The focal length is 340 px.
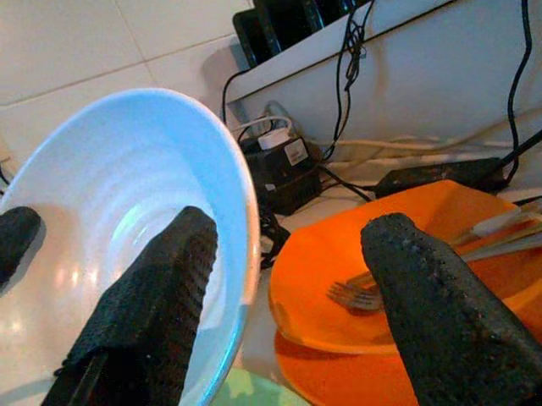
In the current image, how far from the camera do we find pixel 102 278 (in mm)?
186

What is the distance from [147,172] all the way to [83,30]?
1.857 feet

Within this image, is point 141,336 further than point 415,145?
No

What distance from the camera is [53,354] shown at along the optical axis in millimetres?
169

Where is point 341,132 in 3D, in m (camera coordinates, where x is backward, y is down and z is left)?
(-0.519, -0.104, -0.113)

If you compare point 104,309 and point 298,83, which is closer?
point 104,309

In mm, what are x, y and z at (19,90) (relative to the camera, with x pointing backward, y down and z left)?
(-556, -181, 411)

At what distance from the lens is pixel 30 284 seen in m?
0.18

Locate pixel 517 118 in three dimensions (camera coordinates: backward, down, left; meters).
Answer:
(-0.317, -0.077, -0.237)

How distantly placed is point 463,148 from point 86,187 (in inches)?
14.98

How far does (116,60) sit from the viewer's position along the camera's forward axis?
2.040 feet

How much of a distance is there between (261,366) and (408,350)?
8.82 inches

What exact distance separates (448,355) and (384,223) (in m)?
0.04

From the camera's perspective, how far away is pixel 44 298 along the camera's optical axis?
0.18 meters

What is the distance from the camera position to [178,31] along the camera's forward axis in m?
0.67

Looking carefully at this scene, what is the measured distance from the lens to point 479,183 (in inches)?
13.23

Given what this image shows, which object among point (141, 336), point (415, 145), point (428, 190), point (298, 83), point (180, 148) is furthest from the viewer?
point (298, 83)

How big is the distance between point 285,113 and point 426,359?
0.59 metres

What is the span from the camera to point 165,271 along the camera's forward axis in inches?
2.71

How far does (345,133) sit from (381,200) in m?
0.22

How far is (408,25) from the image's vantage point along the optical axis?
1.190ft

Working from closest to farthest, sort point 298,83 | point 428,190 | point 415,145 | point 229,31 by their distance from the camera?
point 428,190 → point 415,145 → point 298,83 → point 229,31

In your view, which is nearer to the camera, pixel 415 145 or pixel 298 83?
pixel 415 145
